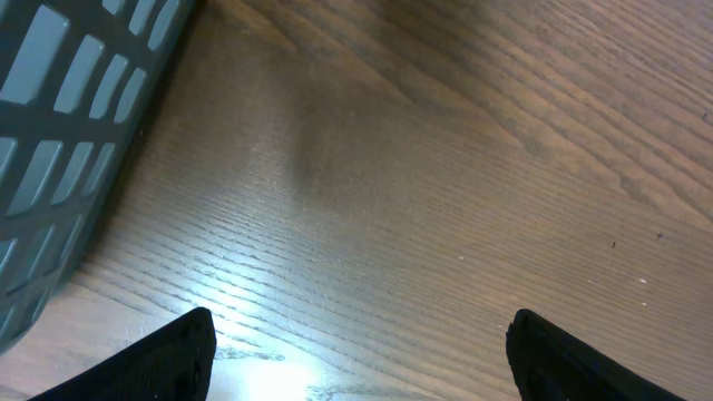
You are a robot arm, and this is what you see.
Operator: Which is closest to the camera between the spot at (496,208) and the spot at (22,75)?
Robot: the spot at (22,75)
Operator: Could you work out the distance between the spot at (22,75) and the spot at (326,226)?
Robot: 16.1 cm
Operator: I'd like the distance from the camera to the spot at (593,156).
Robot: 25.3 cm
Operator: Along the viewing direction, how far away is the spot at (77,335)?
Robot: 21.6 cm
Operator: How far into the scene is the spot at (326,226), counting from the camera?
Robot: 23.1 cm
Operator: How far away from the viewer does the spot at (349,373) sit?
Robot: 24.1 cm
Operator: depth from camera for the spot at (377,264)
Robot: 23.8 cm
Operator: What distance is there between the spot at (496,208) and the spot at (349,373)?
Robot: 14.9 cm
